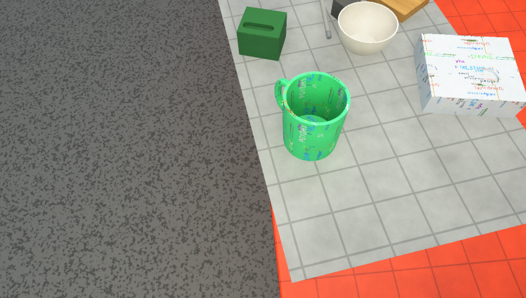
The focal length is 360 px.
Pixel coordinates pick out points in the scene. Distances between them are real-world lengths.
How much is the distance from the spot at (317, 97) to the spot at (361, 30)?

Roughly 19.9 centimeters.

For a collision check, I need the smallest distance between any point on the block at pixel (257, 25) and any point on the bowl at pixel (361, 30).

Roughly 8.1 centimeters.

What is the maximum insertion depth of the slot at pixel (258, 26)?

Roughly 0.7 centimeters.

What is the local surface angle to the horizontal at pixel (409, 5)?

Roughly 0 degrees.

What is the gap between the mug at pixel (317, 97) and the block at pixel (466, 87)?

Roughly 13.3 centimeters.

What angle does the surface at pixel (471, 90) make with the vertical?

Roughly 90 degrees.

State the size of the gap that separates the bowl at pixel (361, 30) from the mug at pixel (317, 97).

Roughly 11.8 centimeters.

